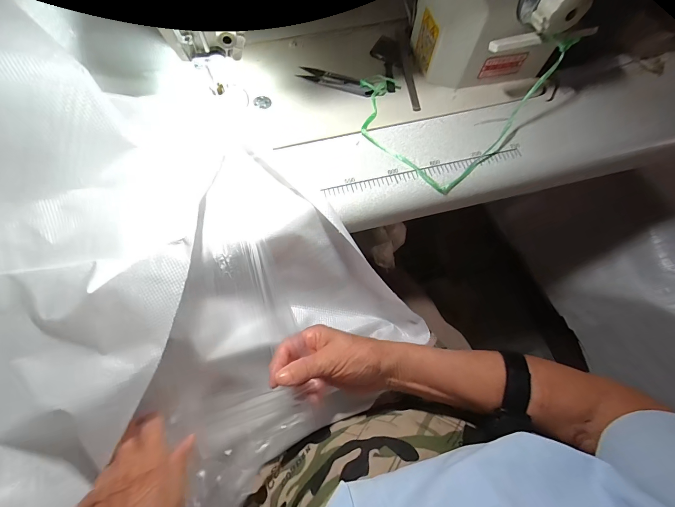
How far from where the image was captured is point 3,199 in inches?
11.82

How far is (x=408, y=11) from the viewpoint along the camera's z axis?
0.426 meters

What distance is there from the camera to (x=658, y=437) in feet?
0.706

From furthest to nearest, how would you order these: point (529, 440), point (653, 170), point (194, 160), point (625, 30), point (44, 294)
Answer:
1. point (653, 170)
2. point (625, 30)
3. point (194, 160)
4. point (44, 294)
5. point (529, 440)

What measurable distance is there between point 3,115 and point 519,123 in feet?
1.675

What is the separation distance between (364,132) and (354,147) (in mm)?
21

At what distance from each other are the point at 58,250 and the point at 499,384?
424mm

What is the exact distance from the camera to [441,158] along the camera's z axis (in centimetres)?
36.2

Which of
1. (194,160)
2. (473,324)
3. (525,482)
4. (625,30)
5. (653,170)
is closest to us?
(525,482)

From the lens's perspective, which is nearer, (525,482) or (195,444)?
(525,482)

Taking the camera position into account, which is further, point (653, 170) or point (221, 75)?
point (653, 170)

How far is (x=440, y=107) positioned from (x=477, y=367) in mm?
297

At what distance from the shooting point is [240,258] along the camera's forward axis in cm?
32.3

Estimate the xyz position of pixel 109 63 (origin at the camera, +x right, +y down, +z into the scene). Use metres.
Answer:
(-0.252, -0.210, 0.354)

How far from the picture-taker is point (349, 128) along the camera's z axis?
0.377 metres

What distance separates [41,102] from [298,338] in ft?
1.026

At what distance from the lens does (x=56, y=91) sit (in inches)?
10.94

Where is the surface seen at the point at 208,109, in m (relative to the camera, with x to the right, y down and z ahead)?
(-0.146, -0.163, 0.362)

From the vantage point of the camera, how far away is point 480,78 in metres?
0.389

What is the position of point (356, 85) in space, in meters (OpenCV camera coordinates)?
(0.024, -0.208, 0.395)

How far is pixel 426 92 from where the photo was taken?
400 mm

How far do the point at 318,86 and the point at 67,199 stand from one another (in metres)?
0.298

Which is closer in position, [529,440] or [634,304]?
[529,440]
